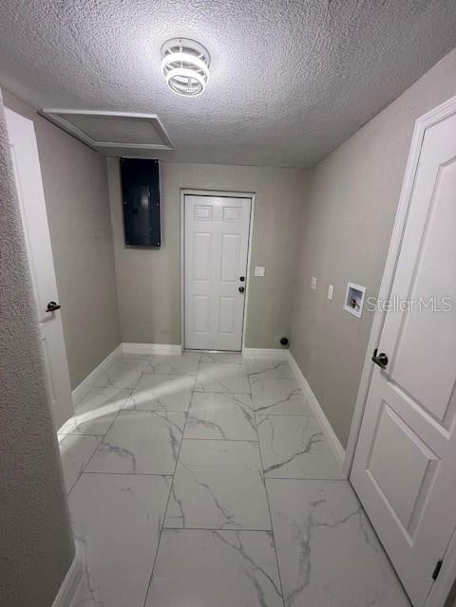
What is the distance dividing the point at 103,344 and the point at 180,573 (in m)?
2.14

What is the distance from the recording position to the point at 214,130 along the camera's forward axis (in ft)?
5.93

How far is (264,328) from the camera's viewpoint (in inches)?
121

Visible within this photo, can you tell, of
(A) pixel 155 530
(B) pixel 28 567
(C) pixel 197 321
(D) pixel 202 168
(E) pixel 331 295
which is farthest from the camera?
(C) pixel 197 321

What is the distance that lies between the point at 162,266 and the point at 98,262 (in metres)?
0.70

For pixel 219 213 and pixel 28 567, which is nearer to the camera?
pixel 28 567

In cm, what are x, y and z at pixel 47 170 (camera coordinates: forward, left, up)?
(176, 135, 100)

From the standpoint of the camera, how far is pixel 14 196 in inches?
26.5

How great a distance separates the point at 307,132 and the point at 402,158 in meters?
0.82

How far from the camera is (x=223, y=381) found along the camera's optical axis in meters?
2.60

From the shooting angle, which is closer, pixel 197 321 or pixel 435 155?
pixel 435 155

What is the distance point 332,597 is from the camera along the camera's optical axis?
1034mm

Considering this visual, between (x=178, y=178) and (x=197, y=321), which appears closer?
(x=178, y=178)

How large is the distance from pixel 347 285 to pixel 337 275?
0.19 m

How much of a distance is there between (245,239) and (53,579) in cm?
285

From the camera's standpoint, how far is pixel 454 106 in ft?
3.00

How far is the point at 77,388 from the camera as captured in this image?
2.20 meters

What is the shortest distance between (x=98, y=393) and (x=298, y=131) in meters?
2.89

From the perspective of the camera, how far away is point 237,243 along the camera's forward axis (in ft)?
9.49

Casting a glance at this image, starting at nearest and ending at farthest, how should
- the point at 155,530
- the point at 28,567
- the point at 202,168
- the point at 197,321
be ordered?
1. the point at 28,567
2. the point at 155,530
3. the point at 202,168
4. the point at 197,321

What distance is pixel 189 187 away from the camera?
2.67 metres

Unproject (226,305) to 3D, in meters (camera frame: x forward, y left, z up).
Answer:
(3.11, 0.02, -0.03)

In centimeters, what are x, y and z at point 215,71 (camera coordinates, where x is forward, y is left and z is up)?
(118, 6, 117)
